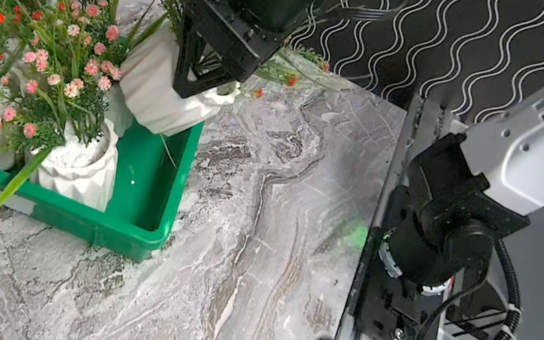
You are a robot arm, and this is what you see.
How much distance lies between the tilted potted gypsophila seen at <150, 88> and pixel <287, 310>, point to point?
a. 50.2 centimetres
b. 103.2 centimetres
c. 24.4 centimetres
c

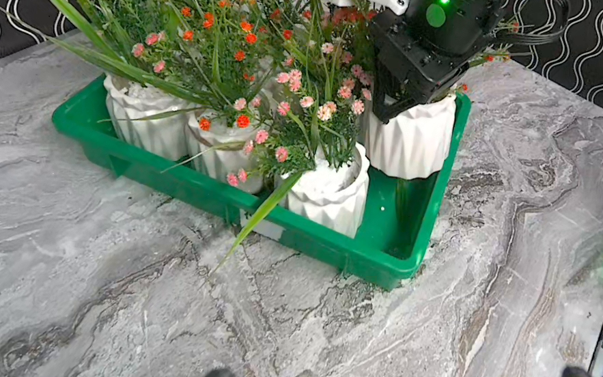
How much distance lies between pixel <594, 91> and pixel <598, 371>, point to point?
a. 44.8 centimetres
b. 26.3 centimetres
a

